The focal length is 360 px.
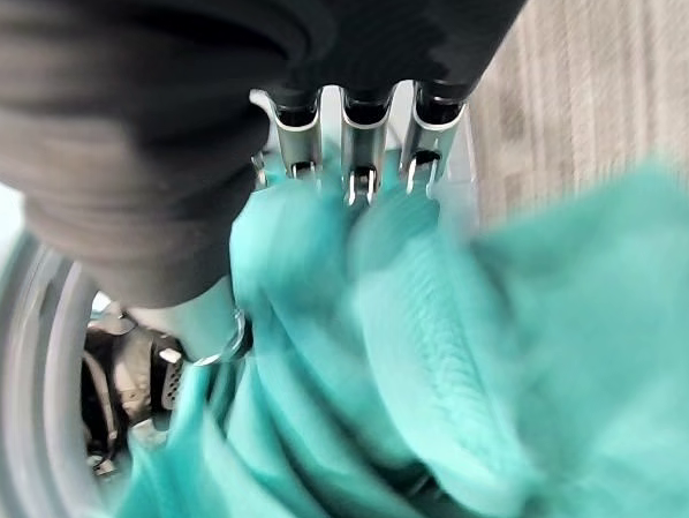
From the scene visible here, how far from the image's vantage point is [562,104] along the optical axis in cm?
52.2

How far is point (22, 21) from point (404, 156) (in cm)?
10.4

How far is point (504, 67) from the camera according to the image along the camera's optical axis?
1.614 feet

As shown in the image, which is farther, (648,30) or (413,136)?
(648,30)

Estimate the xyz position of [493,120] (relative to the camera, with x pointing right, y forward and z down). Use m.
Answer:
(0.181, 0.467, -0.168)

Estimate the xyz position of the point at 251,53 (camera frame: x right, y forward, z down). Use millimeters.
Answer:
(-14, 55, -30)

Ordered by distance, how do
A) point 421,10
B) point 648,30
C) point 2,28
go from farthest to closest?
point 648,30, point 421,10, point 2,28

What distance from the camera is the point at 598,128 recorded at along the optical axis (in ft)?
1.654

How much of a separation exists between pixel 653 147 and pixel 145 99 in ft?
1.963

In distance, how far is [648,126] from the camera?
47.4 cm

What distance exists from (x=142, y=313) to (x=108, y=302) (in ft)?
0.323

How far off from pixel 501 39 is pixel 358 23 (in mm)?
30

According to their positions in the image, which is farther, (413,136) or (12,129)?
(413,136)

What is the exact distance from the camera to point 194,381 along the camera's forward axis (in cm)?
10.9

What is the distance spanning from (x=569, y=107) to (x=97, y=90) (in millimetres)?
605

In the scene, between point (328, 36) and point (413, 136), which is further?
point (413, 136)

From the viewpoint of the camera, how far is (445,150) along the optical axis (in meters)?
0.119

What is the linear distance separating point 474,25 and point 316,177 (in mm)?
77

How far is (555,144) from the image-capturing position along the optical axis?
0.535 metres

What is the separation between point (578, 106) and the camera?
0.512 meters

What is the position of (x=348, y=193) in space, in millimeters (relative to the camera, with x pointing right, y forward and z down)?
(1, 135, -24)

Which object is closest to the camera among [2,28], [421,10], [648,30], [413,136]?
[2,28]

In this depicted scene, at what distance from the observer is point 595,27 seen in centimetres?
48.5
